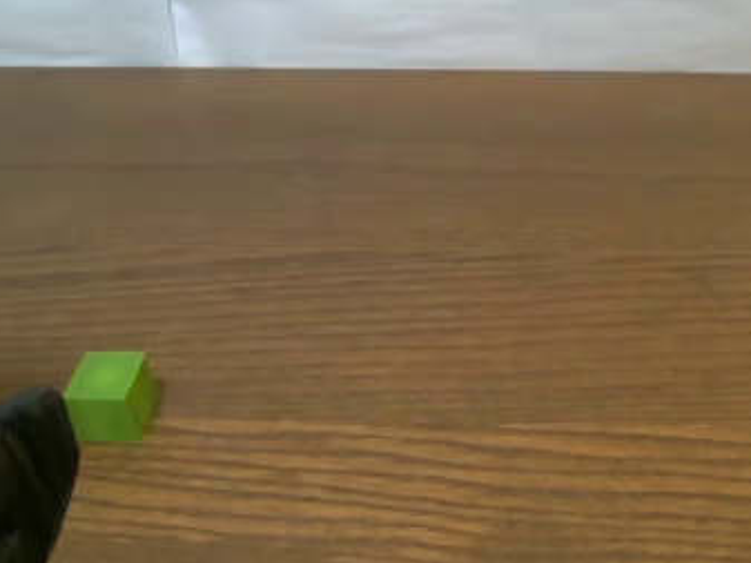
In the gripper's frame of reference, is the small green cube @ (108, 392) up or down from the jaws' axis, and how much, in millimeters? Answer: Shift 127mm down.
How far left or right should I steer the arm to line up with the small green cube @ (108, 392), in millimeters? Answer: About 128mm to the left.
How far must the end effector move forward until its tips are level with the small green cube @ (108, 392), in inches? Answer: 5.7in or so.
